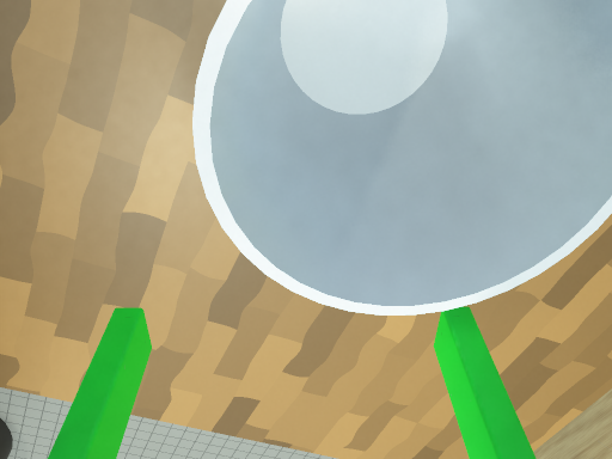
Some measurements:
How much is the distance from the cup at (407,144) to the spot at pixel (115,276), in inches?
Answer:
5.5 in
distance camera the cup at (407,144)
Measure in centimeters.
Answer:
15.5 cm
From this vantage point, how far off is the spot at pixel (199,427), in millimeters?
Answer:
282 mm
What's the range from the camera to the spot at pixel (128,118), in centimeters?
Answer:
17.4 cm
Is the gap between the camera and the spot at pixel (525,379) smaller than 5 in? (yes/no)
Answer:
No
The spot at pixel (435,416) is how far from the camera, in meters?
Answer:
0.287 m
